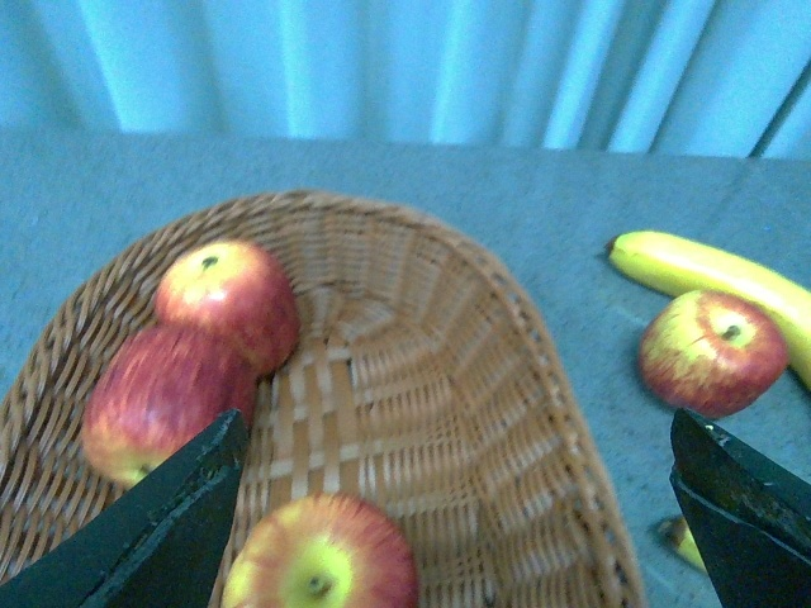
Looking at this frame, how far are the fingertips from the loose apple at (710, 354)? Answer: 22 cm from the fingertips.
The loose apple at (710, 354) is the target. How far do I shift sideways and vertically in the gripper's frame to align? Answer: The gripper should go 15 cm right and 8 cm down.
